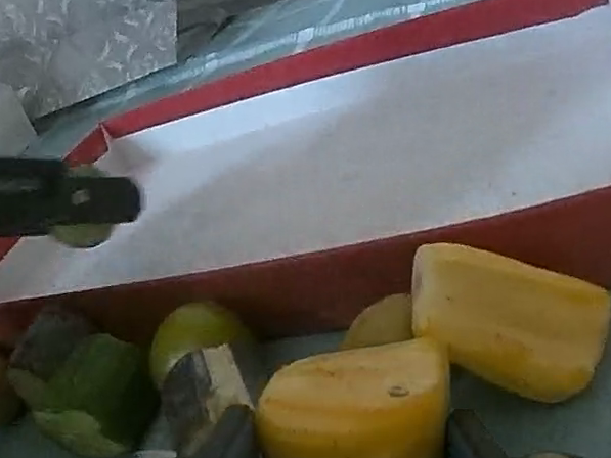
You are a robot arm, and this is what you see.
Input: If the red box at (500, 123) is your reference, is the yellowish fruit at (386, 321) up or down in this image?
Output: Down.
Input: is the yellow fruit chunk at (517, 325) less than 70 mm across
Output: Yes.
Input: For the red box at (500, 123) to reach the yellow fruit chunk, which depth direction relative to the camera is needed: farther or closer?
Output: Closer.
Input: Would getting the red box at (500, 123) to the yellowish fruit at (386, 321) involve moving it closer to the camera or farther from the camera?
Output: Closer.
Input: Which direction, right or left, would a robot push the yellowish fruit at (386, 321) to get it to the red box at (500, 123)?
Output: Right.
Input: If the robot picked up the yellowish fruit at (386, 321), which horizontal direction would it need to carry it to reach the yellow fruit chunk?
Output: Right.
